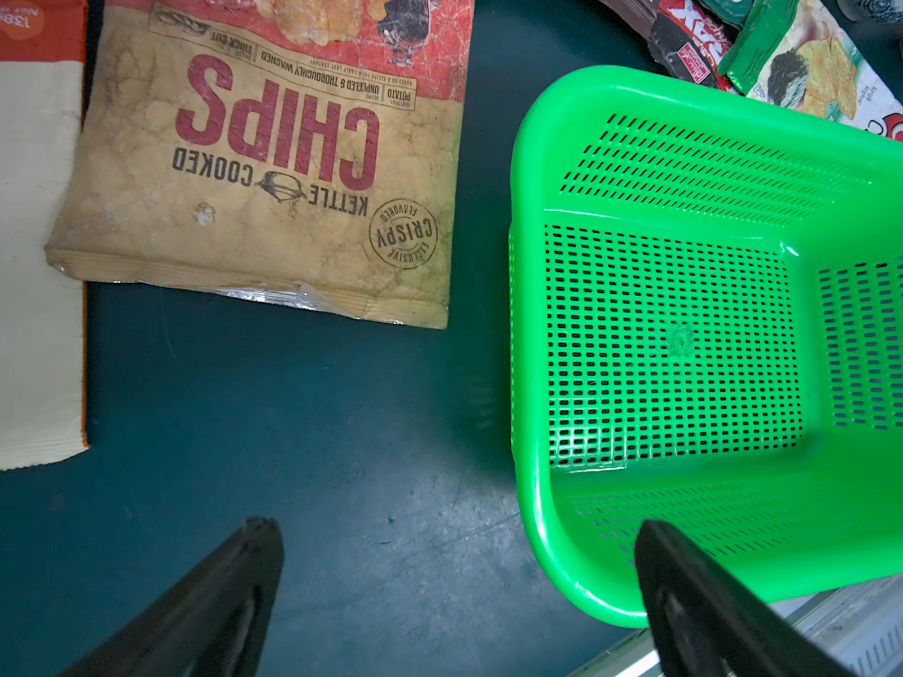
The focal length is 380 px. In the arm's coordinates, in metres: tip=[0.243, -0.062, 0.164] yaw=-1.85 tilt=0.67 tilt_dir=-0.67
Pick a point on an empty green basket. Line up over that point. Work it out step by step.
Empty green basket: at (675, 339)
Where the gripper would land: (389, 448)
Error right in the picture ≈ 0.220 m
Error up in the picture ≈ 0.071 m
Picture right, in the arm's axes = (cos(yaw), sin(yaw)) = (cos(-1.85), sin(-1.85)) = (-0.276, -0.961)
Picture up, in the arm's axes = (-sin(yaw), cos(yaw)) = (0.961, -0.276)
Move = error right × picture right + error up × picture up = 0.220 × (-0.276, -0.961) + 0.071 × (0.961, -0.276) = (0.008, -0.231) m
Goal = tip + move = (0.243, -0.062) + (0.008, -0.231) = (0.251, -0.293) m
Length of the move = √(0.008² + (-0.231)²) = 0.231 m
Lined up before the move (within 0.02 m)? 0.231 ≥ 0.02, so no
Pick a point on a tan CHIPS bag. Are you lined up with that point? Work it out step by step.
Tan CHIPS bag: at (274, 159)
Where the gripper would land: (389, 448)
Error right in the picture ≈ -0.075 m
Error up in the picture ≈ 0.163 m
Picture right, in the arm's axes = (cos(yaw), sin(yaw)) = (cos(-1.85), sin(-1.85)) = (-0.276, -0.961)
Picture up, in the arm's axes = (-sin(yaw), cos(yaw)) = (0.961, -0.276)
Move = error right × picture right + error up × picture up = -0.075 × (-0.276, -0.961) + 0.163 × (0.961, -0.276) = (0.177, 0.027) m
Goal = tip + move = (0.243, -0.062) + (0.177, 0.027) = (0.420, -0.035) m
Length of the move = √(0.177² + 0.027²) = 0.179 m
Lined up (within 0.02 m)? 0.179 ≥ 0.02, so no
